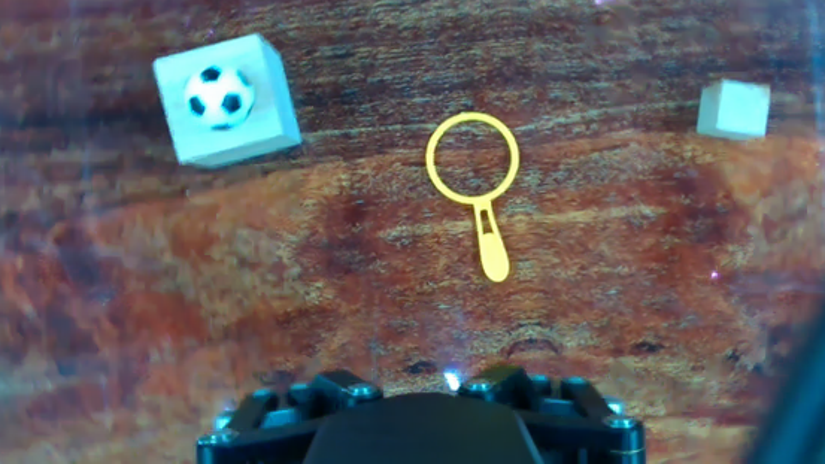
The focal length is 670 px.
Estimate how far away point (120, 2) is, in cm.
44.1
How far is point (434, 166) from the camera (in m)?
0.440
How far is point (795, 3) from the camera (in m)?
0.438
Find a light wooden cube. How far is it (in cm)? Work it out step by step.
Location: (736, 100)
Edge pixels: (730, 137), (738, 82)
Apparent span = sqrt((738 - 730)^2 + (137 - 82)^2) = 56 px
Actual span: about 3.4 cm
Depth = focal length * actual span / apparent span = 670 * 3.4 / 56 = 40.7 cm
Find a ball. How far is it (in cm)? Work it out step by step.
Location: (218, 90)
Edge pixels: (185, 97), (254, 97)
Apparent span = 254 - 185 = 69 px
Actual span: about 3.7 cm
Depth = focal length * actual span / apparent span = 670 * 3.7 / 69 = 35.9 cm
